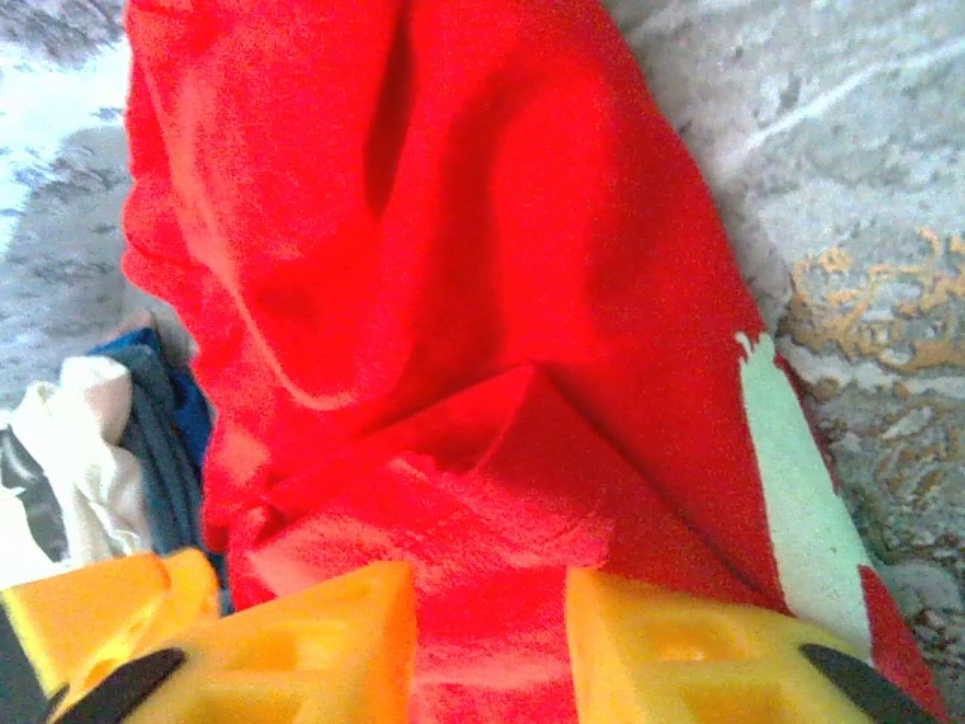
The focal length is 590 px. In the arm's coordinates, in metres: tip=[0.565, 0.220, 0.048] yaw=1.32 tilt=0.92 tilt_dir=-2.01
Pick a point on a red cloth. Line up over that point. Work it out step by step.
Red cloth: pixel (424, 219)
Where the gripper would land: (493, 584)
Offset right in the image ≈ -0.008 m
Offset up in the image ≈ 0.057 m
Image right, in the arm's axes = (cos(yaw), sin(yaw)) = (cos(1.32), sin(1.32)) = (0.248, 0.969)
Image up, in the arm's axes = (-sin(yaw), cos(yaw)) = (-0.969, 0.248)
Move = offset right × image right + offset up × image up = -0.008 × (0.248, 0.969) + 0.057 × (-0.969, 0.248) = (-0.057, 0.006) m
New position = tip + move = (0.565, 0.220) + (-0.057, 0.006) = (0.508, 0.226) m
Distance to move = √((-0.057)² + 0.006²) = 0.057 m
Already lined up (within 0.02 m)? 0.057 ≥ 0.02, so no
